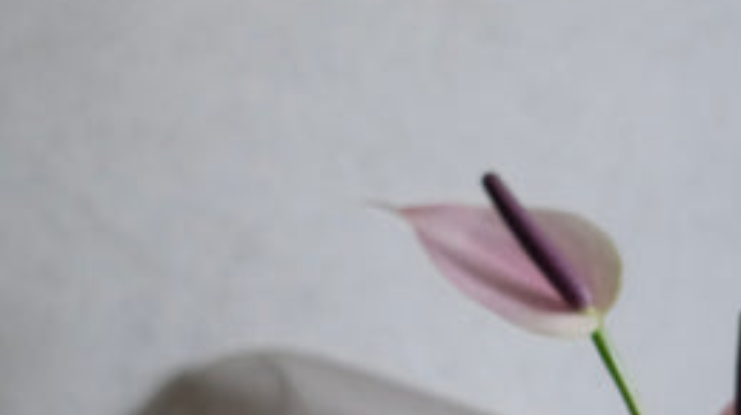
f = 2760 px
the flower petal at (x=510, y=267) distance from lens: 785 millimeters
